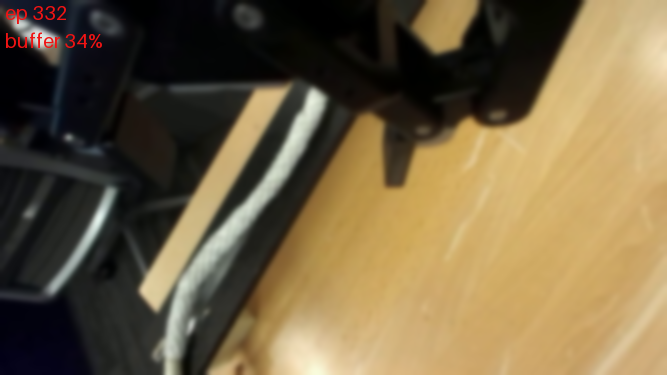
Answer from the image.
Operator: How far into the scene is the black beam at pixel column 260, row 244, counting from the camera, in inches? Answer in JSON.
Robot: {"estimate_in": 14.4}
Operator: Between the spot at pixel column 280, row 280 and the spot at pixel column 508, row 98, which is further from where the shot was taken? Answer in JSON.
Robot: {"estimate": "spot at pixel column 280, row 280"}
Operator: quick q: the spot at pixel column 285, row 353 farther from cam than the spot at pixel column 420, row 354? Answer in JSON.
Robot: {"estimate": true}
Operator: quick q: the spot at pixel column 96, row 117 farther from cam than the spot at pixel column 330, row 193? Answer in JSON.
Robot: {"estimate": false}
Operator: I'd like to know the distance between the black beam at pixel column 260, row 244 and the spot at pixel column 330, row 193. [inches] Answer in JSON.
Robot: {"estimate_in": 3.4}
